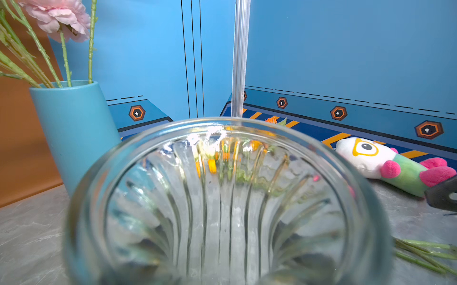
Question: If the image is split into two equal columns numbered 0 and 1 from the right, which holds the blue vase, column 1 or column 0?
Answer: column 1

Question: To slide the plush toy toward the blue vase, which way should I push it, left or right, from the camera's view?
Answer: left

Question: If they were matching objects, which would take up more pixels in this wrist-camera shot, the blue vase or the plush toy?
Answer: the blue vase

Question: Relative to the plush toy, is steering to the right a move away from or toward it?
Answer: toward

